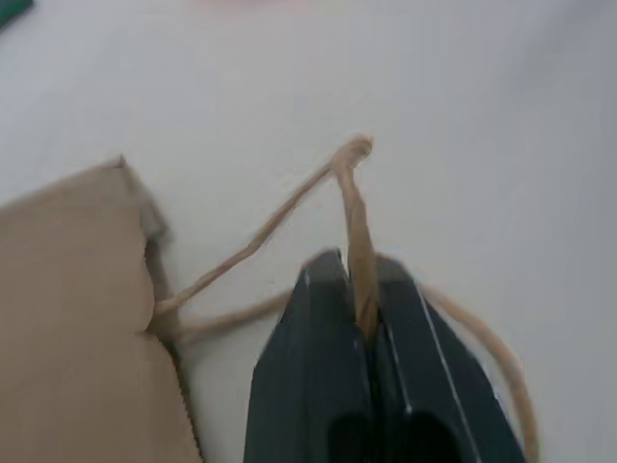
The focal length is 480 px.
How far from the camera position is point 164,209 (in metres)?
0.177

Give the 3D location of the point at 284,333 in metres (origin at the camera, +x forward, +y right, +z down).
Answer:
(0.070, -0.004, 0.015)

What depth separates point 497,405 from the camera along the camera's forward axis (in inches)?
2.41

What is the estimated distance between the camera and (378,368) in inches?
2.59

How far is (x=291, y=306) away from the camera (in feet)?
0.242

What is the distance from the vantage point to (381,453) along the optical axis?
6.4cm

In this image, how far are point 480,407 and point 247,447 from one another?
2.9 cm

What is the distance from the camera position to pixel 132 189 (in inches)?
6.87

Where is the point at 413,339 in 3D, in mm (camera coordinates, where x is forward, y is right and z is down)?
(66, 14, 15)

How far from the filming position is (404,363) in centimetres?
6.3

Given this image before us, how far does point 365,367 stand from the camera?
0.204 ft

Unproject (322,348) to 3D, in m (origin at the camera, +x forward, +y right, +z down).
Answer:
(0.064, 0.002, 0.016)

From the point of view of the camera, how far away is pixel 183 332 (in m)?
0.147
